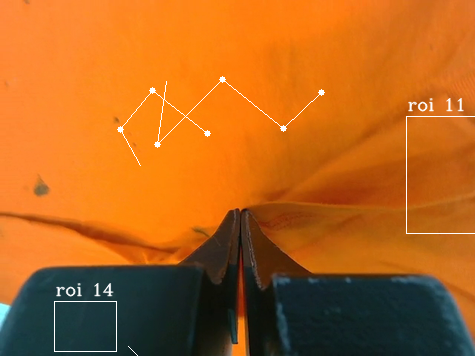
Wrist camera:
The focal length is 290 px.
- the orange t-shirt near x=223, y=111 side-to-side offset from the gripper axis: Left 0.01 metres
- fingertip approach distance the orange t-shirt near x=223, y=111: 0.05 metres
